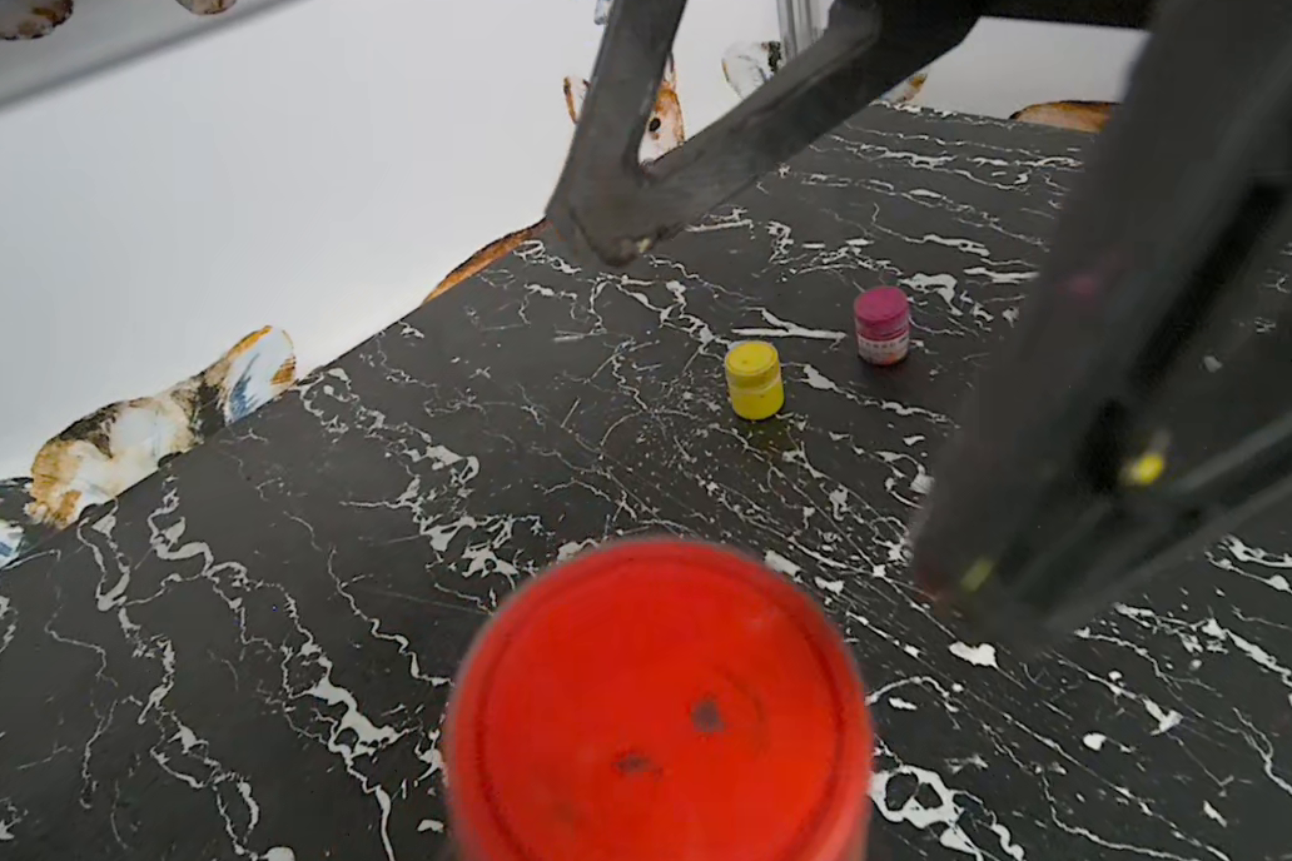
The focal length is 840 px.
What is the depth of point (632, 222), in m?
0.138
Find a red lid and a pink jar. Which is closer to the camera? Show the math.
Red lid: pixel (656, 735), depth ≈ 5.9 cm
Pink jar: pixel (881, 312), depth ≈ 52.5 cm
Depths: 5.9 < 52.5
Answer: red lid
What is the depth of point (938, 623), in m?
0.385
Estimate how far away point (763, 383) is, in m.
0.504
